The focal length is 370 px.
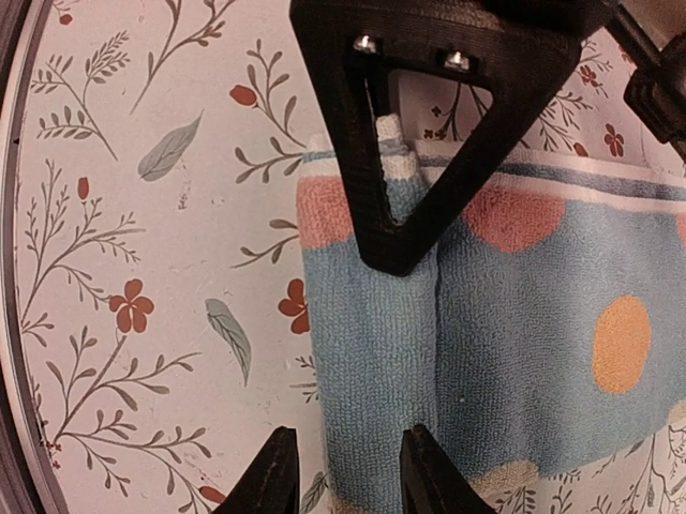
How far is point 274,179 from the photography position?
0.12m

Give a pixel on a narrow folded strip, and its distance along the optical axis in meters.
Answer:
(371,321), 0.107 meters

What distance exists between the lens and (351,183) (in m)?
0.10

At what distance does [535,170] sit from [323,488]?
14.6cm

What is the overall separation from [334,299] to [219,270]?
0.137 feet

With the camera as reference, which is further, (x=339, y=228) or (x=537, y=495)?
(x=537, y=495)

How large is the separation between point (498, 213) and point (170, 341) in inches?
4.83

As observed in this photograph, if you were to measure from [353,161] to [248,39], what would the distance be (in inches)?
3.00

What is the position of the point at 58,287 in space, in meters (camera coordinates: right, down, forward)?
(-0.109, 0.013, 0.110)

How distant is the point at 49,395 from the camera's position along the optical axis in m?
0.11

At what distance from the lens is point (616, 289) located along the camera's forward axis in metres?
0.13

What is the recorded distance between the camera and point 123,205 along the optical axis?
114 mm

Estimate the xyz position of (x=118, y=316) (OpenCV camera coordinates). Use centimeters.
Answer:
(-8.2, 2.2, 11.3)

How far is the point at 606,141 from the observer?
143 mm

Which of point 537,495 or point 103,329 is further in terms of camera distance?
point 537,495

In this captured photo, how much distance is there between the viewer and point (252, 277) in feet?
0.40

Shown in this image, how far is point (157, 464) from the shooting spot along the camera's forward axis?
0.373 ft
